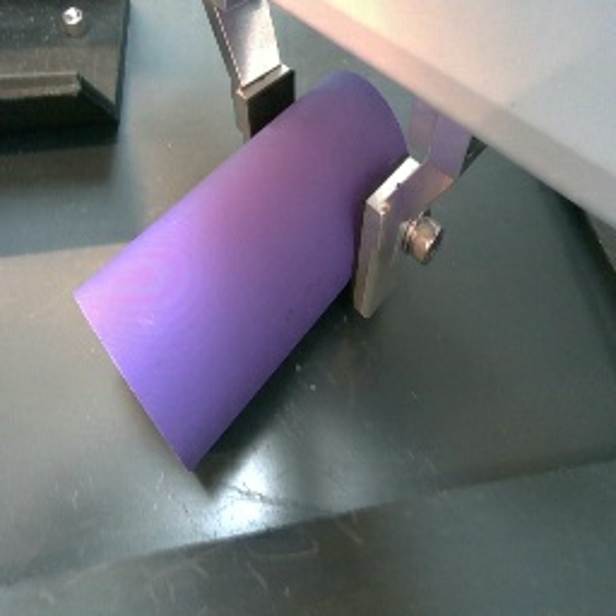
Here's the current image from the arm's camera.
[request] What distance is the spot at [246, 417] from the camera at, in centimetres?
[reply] around 13.1 cm
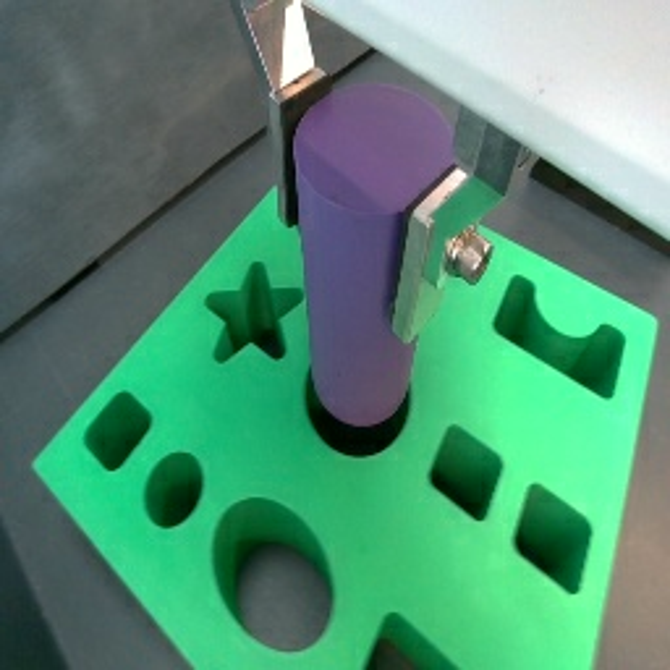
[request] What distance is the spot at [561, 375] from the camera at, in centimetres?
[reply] around 20.4 cm
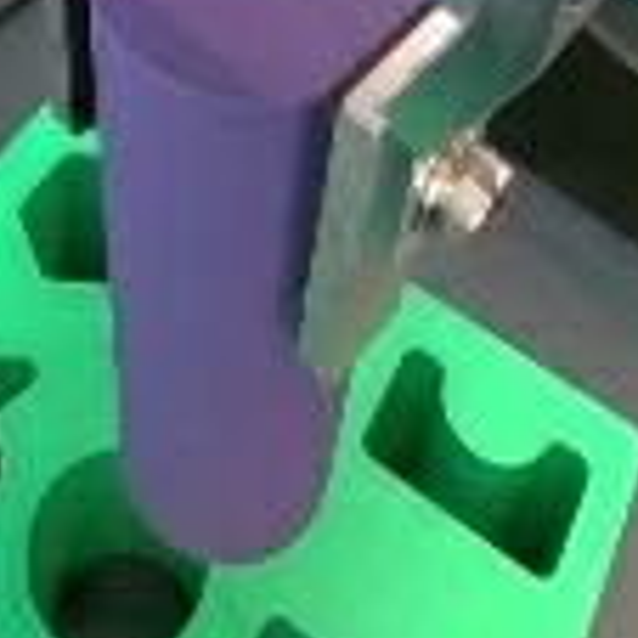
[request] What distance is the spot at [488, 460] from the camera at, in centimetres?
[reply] around 28.2 cm
